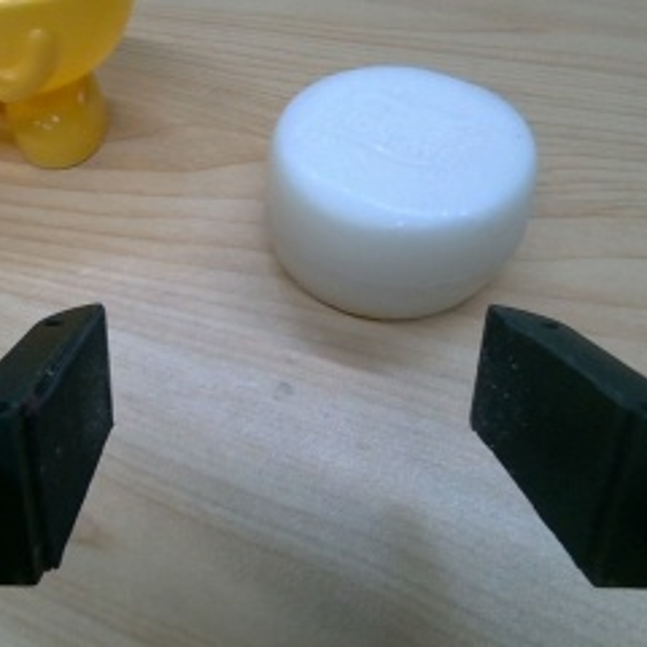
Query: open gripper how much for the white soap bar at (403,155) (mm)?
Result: 59mm
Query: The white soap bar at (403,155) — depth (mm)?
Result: 134mm
